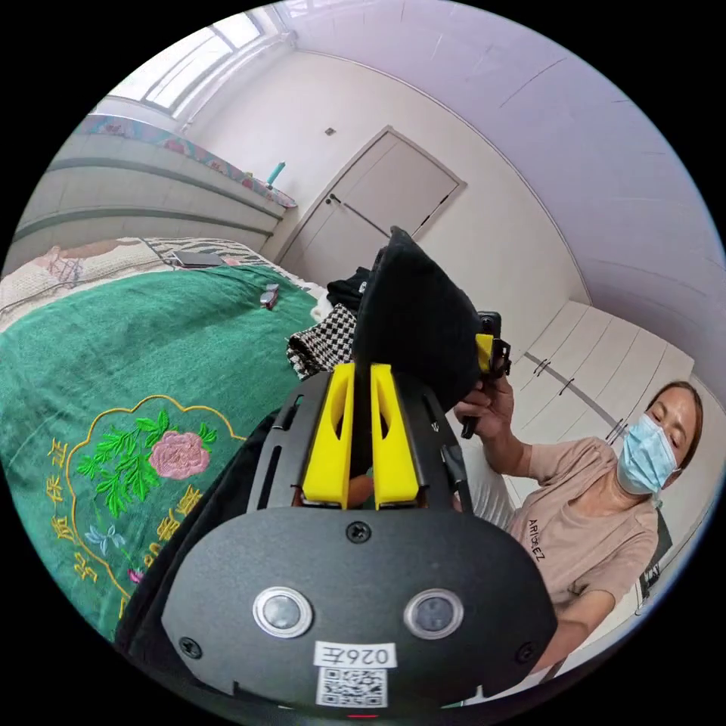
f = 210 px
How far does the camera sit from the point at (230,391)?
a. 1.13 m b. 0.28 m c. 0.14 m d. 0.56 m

b. 0.28 m

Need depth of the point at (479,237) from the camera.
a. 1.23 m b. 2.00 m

b. 2.00 m

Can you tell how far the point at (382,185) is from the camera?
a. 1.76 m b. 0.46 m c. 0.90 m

a. 1.76 m

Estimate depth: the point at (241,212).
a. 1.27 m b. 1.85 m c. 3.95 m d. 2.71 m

a. 1.27 m

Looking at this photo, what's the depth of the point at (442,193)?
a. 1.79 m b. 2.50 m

a. 1.79 m

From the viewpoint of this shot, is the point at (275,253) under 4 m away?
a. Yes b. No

a. Yes

